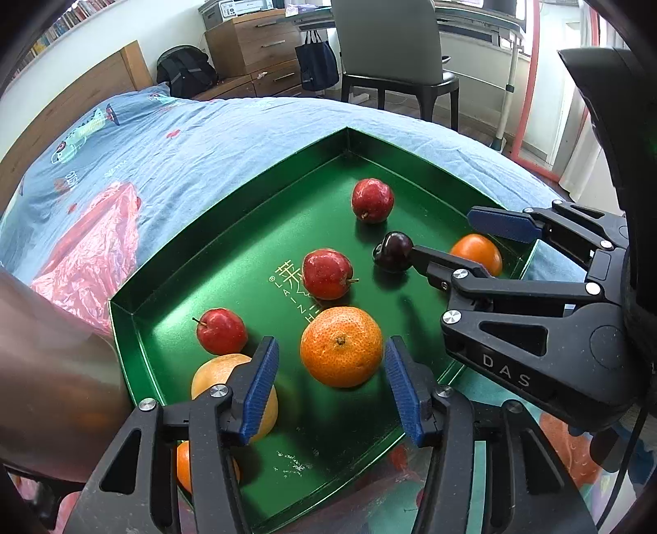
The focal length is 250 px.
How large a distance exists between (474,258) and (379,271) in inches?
2.67

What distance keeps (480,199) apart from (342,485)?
0.216 m

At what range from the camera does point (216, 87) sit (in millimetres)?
1036

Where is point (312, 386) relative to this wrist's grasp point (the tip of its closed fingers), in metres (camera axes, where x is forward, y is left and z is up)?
(0.014, 0.010, -0.032)

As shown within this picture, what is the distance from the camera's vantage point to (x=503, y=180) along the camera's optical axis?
204 mm

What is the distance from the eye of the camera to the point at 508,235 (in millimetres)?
133

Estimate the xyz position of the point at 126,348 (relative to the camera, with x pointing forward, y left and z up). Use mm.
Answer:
(147, 163, -57)

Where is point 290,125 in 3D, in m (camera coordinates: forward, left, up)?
(0.324, 0.058, 0.226)

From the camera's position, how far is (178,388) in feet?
0.492

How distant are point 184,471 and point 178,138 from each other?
589 mm

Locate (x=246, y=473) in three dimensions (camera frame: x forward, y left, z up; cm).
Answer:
(11.7, 5.3, -12.5)

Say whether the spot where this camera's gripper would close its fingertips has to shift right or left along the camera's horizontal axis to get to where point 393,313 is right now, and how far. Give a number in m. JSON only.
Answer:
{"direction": "right", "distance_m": 0.043}

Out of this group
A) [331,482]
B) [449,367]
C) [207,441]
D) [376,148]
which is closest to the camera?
[207,441]

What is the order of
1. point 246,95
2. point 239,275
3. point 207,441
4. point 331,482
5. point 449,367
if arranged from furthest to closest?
point 246,95
point 239,275
point 449,367
point 331,482
point 207,441

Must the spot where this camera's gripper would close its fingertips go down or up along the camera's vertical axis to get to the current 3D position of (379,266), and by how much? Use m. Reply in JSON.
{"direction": "up", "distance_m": 0.042}

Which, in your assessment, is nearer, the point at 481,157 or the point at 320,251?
the point at 320,251

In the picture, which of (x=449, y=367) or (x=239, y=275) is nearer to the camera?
(x=449, y=367)

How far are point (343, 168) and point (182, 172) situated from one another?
9.62 inches

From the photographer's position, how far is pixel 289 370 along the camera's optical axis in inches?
5.93

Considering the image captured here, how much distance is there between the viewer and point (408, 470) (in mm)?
107

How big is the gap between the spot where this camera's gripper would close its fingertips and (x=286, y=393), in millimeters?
48

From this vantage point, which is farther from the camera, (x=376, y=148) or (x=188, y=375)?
(x=376, y=148)

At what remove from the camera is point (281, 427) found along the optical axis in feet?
0.435

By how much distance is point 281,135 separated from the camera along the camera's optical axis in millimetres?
306

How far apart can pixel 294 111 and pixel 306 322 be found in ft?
1.224

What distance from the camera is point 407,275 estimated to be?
17.4 cm

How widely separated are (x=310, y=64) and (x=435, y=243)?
151.4cm
